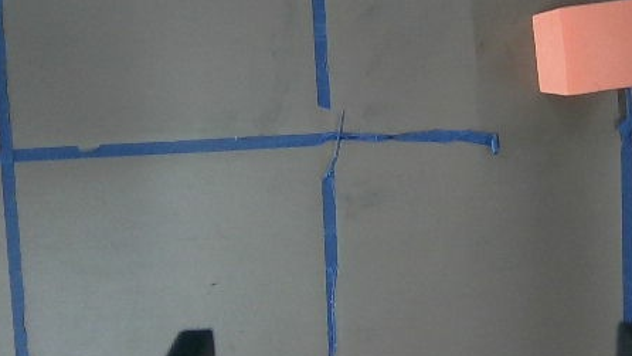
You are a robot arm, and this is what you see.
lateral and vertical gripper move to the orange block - 14 centimetres to the right, 7 centimetres up
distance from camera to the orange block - 45 centimetres
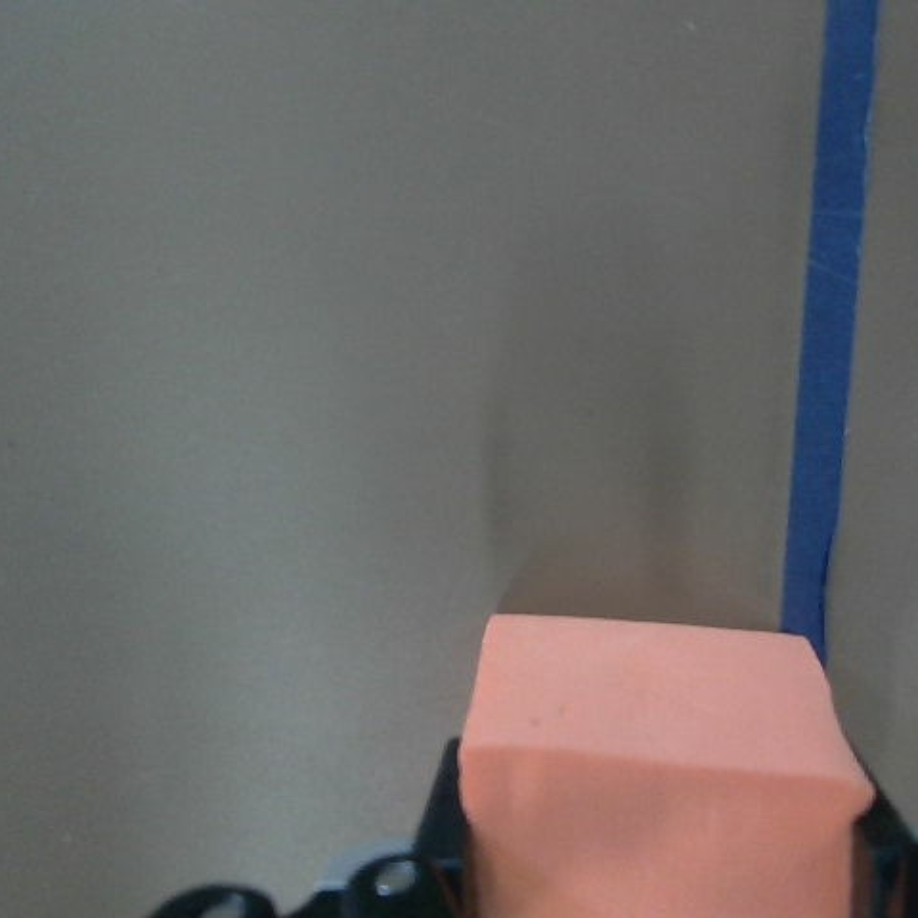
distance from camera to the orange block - 12 centimetres
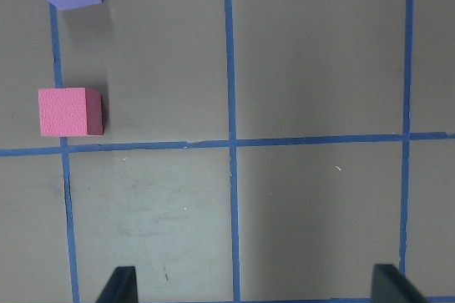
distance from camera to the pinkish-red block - 49 centimetres
